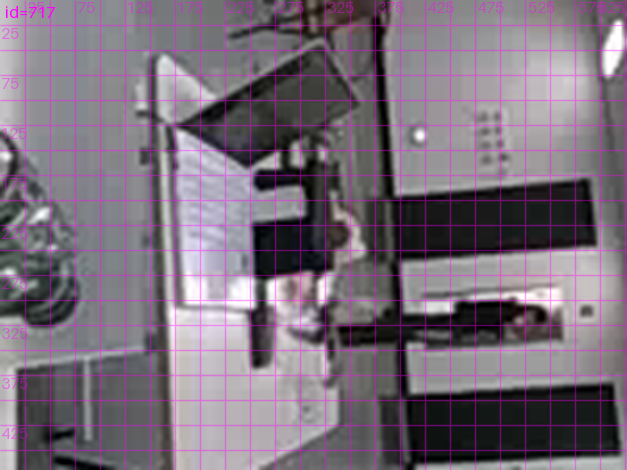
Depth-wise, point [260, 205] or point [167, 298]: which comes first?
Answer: point [167, 298]
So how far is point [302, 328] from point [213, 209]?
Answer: around 0.60 m
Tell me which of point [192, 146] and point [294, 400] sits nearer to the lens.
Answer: point [192, 146]
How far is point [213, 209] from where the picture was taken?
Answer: around 1.39 m
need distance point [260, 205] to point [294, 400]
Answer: around 0.44 m
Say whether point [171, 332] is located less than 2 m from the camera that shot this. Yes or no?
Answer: yes
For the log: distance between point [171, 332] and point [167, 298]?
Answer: around 0.04 m
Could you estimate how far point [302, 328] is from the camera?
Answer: around 1.92 m
